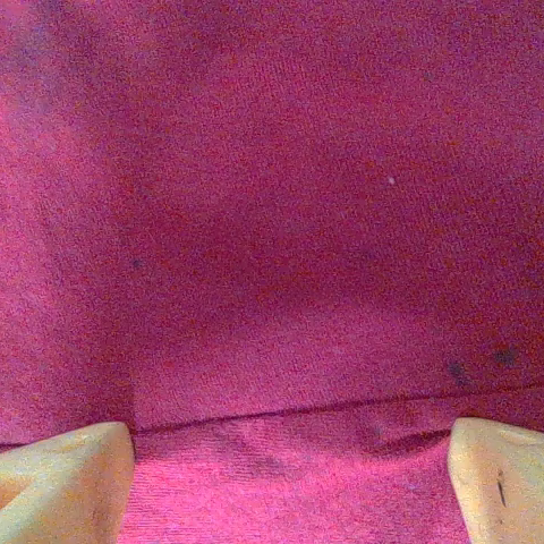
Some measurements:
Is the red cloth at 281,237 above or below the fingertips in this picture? Above.
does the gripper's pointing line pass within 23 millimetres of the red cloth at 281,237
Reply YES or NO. NO.
